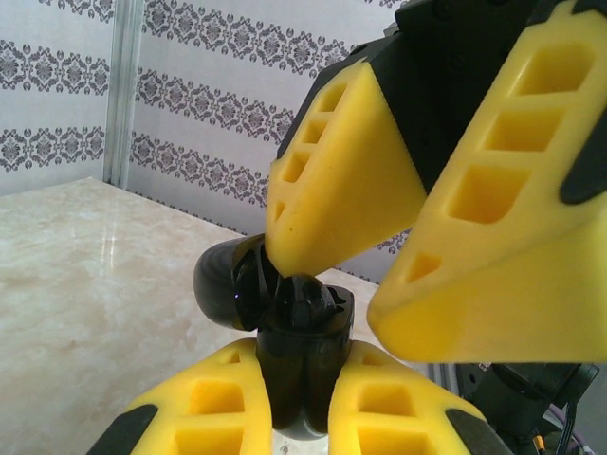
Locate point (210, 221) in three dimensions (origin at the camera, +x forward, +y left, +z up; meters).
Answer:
(0.814, 0.190, 0.020)

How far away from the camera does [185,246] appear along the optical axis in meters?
0.612

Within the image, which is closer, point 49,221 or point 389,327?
point 389,327

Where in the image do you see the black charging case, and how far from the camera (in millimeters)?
(302, 346), 74 millimeters

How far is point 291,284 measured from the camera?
0.083 metres

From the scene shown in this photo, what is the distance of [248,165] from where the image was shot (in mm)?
754

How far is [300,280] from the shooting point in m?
0.084

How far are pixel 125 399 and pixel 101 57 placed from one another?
2.179 feet

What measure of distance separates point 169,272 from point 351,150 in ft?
1.554

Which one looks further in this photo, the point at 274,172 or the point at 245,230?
the point at 245,230

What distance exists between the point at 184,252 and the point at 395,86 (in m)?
0.531

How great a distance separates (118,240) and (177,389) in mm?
569

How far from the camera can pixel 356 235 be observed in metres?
0.114

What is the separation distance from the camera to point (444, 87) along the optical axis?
0.118 meters

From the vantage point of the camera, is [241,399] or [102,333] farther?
[102,333]

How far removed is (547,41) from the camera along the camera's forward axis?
0.063 meters

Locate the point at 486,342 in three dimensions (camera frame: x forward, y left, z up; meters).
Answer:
(0.062, -0.032, -0.019)

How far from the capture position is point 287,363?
0.076 meters
